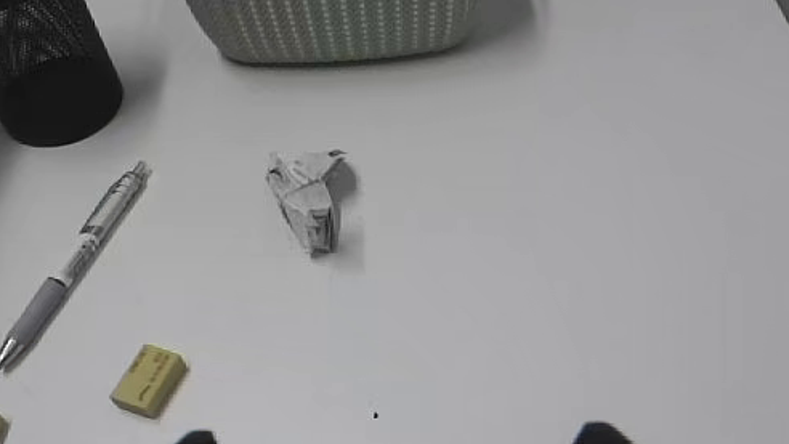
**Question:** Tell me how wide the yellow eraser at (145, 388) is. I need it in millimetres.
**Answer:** 23mm

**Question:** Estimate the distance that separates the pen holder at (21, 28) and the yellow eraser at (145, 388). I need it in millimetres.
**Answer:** 209mm

